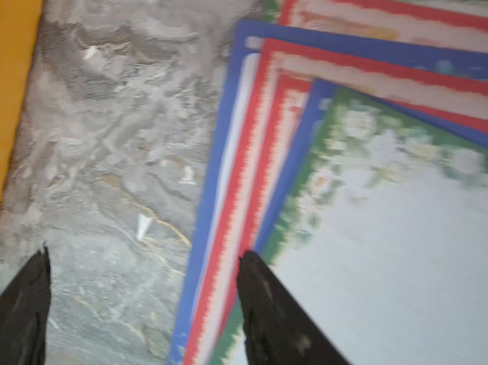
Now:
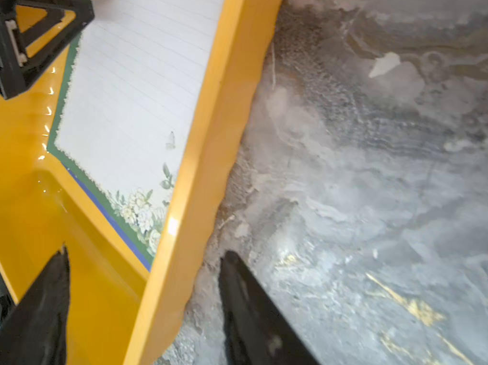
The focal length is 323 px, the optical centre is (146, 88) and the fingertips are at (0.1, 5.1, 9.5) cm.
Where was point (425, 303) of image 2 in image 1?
[113, 175]
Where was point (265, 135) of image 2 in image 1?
[37, 104]
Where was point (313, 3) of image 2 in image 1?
[58, 20]
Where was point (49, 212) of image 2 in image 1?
out of view
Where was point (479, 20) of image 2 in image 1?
[121, 28]
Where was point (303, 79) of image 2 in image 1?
[56, 65]
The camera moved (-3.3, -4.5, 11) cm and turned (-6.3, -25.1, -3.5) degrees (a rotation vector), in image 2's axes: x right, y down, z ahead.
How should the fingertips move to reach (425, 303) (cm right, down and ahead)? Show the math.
In image 1: (113, 175)
Lens distortion: small
Corrected for the turn = (113, 175) rotated by (6.3, 25.1, 3.5) degrees = (254, 143)
Disparity in x = 254 - 425 = -171 px
Pixels from centre = 254 - 146 = 108 px
Depth = (focal length × move right - pixels from centre × move ahead) / disparity = (323 × (-3.3) - 108 × 11) / (-171) = (-1065.9 - 1188) / (-171) = -2253.9 / (-171) = 13.2 cm
Right of the camera ≈ 11.5 cm
Down from the camera ≈ 8.2 cm
From the fingertips = (right, down, depth) - fingertips = (11.5, 8.2, 13.2) - (0.1, 5.1, 9.5) = (11.4, 3.1, 3.7) cm
Between the fingers? no
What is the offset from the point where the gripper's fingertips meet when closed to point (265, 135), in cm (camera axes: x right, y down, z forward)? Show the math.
In image 1: (37, 104)
Lens distortion: small
Corrected for the turn = (37, 104) rotated by (6.3, 25.1, 3.5) degrees = (183, 66)
Disparity in x = 183 - 265 = -82 px
Pixels from centre = 183 - 146 = 37 px
Depth = (focal length × move right - pixels from centre × move ahead) / disparity = (323 × (-3.3) - 37 × 11) / (-82) = (-1065.9 - 407) / (-82) = -1472.9 / (-82) = 18.0 cm
Right of the camera = (x - centre x) × depth / focal length = (265 - 146) × 18.0 / 323 = 6.6 cm
Down from the camera = (y - centre y) × depth / focal length = (135 - 88) × 18.0 / 323 = 2.6 cm
From the fingertips = (right, down, depth) - fingertips = (6.6, 2.6, 18.0) - (0.1, 5.1, 9.5) = (6.5, -2.5, 8.5) cm
Between the fingers? no
